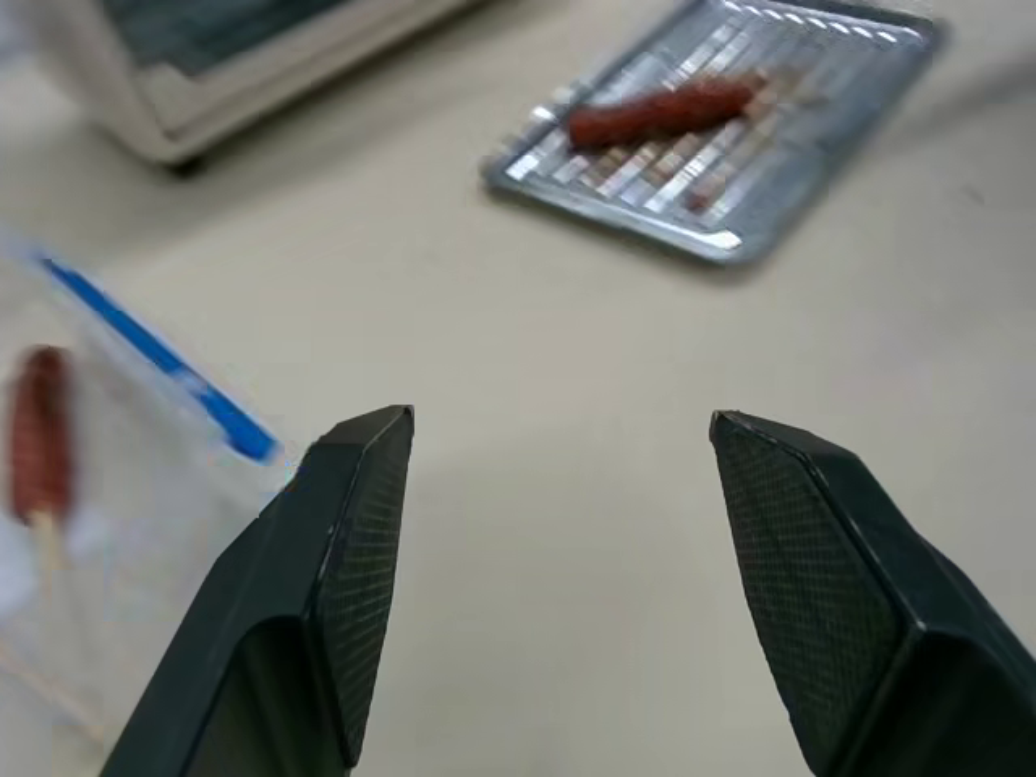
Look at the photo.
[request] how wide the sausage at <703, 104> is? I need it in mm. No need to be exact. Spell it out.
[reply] Twenty-one millimetres.
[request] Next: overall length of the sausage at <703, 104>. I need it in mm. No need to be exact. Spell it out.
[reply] Ninety-two millimetres.
